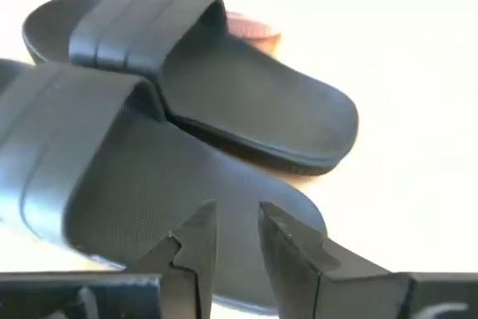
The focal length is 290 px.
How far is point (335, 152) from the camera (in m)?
0.19
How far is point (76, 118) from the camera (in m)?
0.13
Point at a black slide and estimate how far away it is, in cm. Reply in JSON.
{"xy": [61, 155], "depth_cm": 12.5}
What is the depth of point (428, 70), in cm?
26.9
